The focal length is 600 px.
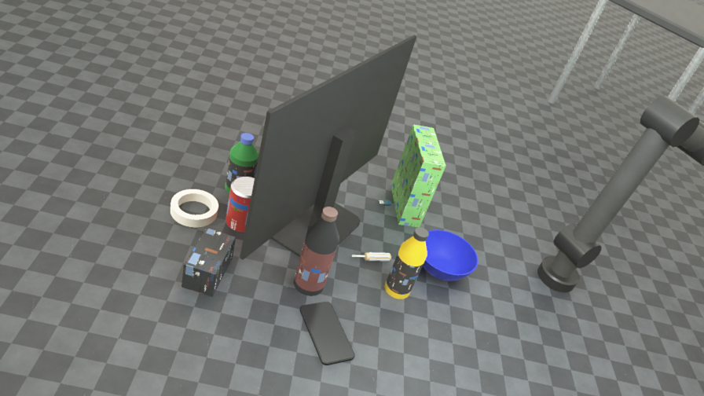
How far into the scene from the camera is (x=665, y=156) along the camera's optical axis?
223.2 cm

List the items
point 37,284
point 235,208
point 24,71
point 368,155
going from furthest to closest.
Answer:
point 24,71
point 368,155
point 235,208
point 37,284

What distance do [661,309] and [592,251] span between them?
0.303 metres

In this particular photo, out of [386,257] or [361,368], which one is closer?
[361,368]

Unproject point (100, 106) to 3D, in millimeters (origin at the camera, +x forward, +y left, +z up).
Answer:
(1599, 677, 246)

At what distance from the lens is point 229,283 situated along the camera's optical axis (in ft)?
4.057

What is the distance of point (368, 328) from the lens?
123.5 cm

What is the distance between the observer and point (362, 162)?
59.74 inches

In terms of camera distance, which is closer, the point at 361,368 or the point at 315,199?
the point at 361,368

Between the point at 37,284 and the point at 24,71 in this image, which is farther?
the point at 24,71

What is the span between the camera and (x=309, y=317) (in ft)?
3.965

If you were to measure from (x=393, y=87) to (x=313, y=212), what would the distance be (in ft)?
1.170

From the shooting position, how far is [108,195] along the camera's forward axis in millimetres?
1348

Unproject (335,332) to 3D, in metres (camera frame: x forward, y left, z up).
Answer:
(1.195, 0.034, -0.271)

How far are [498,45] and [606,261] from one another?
1.385 metres

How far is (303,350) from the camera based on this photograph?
1154mm

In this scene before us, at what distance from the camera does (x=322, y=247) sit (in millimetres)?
1177

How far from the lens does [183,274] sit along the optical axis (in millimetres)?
1175

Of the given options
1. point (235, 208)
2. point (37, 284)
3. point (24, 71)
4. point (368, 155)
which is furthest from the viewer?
point (24, 71)

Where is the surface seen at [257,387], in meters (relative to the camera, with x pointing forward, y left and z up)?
(1.066, 0.170, -0.340)

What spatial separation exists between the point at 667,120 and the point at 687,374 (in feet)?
1.955

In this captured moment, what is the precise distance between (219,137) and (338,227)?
1.460ft

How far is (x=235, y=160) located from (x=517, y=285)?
74.5cm
